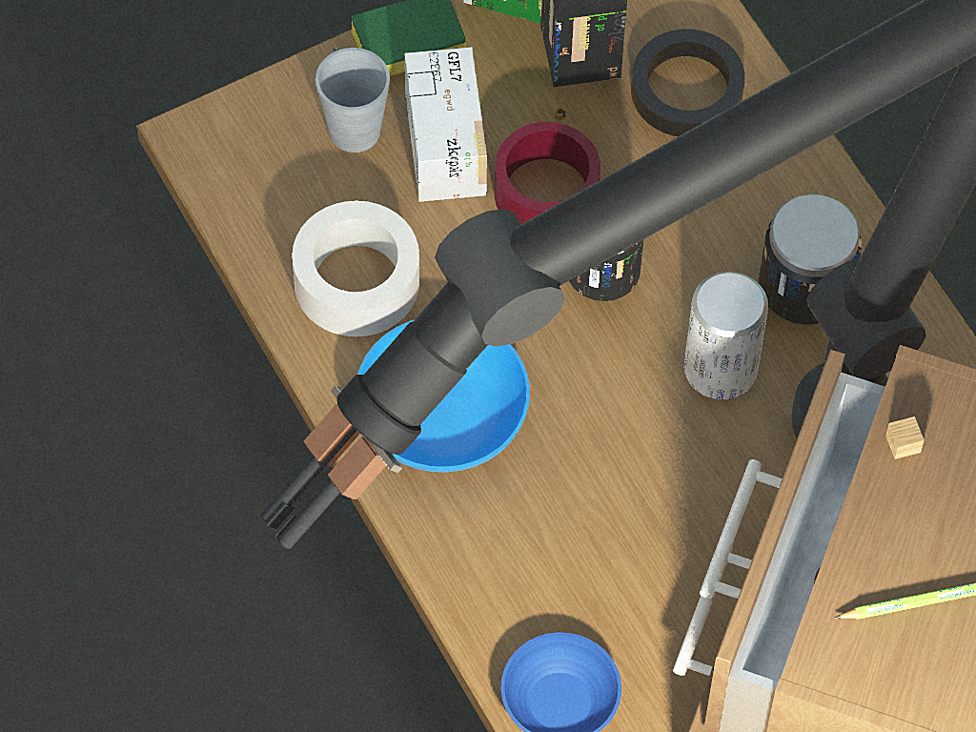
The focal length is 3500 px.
How far does the surface at (x=149, y=517) lie from the point of view of this shot? Round it.
4.1 m

How far does the jar at (x=805, y=252) lie from the point of view of this shot? Round it.
3.1 m

How far does the cup at (x=353, y=97) lie from the point of view of this shot? Round it.
3.2 m

How far does the surface at (x=521, y=152) lie from the point of view of this shot? Round it.
3.2 m

How far does the bowl at (x=560, y=684) lie from the point of view of this shot? Round it.
3.0 m

How far does the surface at (x=686, y=385) lie from the point of view of this shot? Round it.
3.1 m

